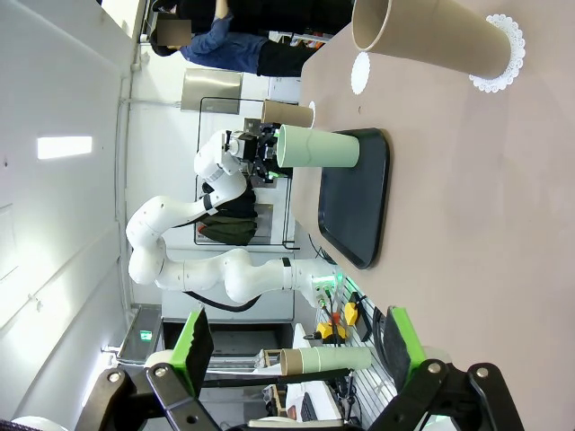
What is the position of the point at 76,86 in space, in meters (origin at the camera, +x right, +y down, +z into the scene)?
(-1.830, -1.176, 2.213)

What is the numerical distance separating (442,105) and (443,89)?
23 millimetres

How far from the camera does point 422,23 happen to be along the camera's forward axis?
22.2 cm

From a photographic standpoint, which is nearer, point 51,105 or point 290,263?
point 290,263

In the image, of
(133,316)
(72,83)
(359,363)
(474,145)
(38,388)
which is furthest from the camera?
(133,316)

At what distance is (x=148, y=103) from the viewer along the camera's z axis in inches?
140.96

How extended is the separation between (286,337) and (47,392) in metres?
3.36

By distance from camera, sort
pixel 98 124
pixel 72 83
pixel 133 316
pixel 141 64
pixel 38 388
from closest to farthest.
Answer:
pixel 38 388 < pixel 72 83 < pixel 98 124 < pixel 141 64 < pixel 133 316

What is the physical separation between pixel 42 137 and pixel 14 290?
3.623 ft

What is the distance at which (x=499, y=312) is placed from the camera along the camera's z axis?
28.0 centimetres

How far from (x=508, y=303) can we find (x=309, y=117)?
0.84 meters

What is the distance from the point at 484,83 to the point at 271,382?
782mm

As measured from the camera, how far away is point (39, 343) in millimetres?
1785

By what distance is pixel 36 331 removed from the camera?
1755 millimetres

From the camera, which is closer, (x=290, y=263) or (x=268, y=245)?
(x=290, y=263)

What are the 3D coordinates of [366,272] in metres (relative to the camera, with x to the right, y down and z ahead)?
(0.146, 0.094, 0.605)

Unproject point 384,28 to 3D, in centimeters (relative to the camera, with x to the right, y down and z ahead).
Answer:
(7.8, -15.9, 22.5)

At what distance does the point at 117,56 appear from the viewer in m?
2.89

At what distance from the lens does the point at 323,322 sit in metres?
1.06

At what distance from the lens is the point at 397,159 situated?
502 millimetres

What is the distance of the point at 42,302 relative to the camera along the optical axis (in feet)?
6.23

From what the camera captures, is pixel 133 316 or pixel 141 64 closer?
pixel 141 64

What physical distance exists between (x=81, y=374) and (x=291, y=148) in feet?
10.35
